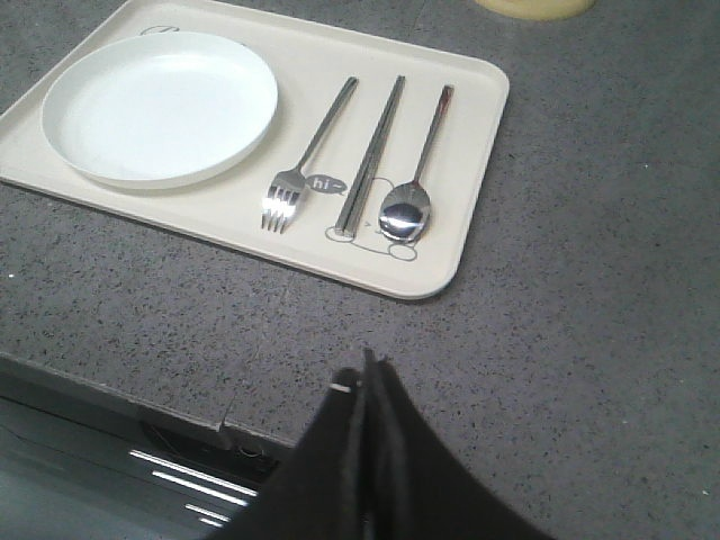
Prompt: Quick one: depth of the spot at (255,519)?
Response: 6.5 centimeters

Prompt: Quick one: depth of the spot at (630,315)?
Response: 36.1 centimeters

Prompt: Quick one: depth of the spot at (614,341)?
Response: 35.0 centimeters

